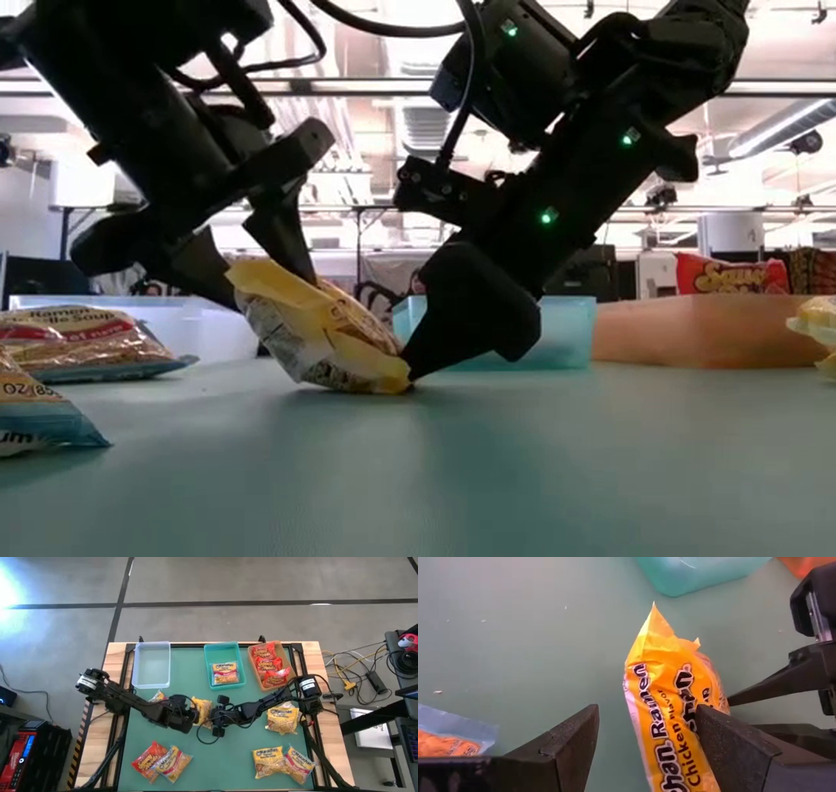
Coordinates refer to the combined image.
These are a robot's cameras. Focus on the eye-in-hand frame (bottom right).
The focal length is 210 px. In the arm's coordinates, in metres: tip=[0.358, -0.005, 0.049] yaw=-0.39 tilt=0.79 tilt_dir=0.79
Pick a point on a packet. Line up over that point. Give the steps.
Packet: pixel (669, 710)
Where the gripper would land: (648, 713)
Offset right in the picture ≈ 0.009 m
Offset up in the picture ≈ 0.000 m
Picture right, in the arm's axes = (cos(yaw), sin(yaw)) = (cos(-0.39), sin(-0.39)) = (0.925, -0.380)
Picture up, in the arm's axes = (-sin(yaw), cos(yaw)) = (0.380, 0.925)
Move = offset right * picture right + offset up * picture up = 0.009 * (0.925, -0.380) + 0.000 * (0.380, 0.925) = (0.008, -0.003) m
Target = tip + move = (0.358, -0.005) + (0.008, -0.003) = (0.366, -0.008) m
Distance to move = sqrt(0.008^2 + (-0.003)^2) = 0.009 m
Lined up already (within 0.02 m)? 0.009 < 0.02, so yes
